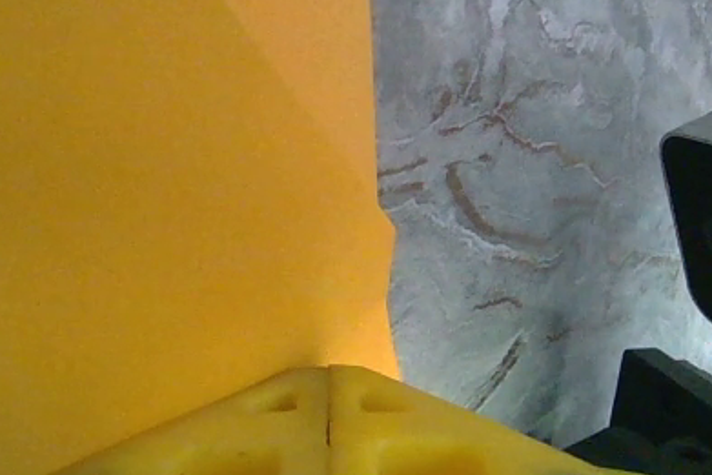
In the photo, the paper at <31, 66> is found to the left of the gripper.
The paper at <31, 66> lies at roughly 0.056 m from the camera.
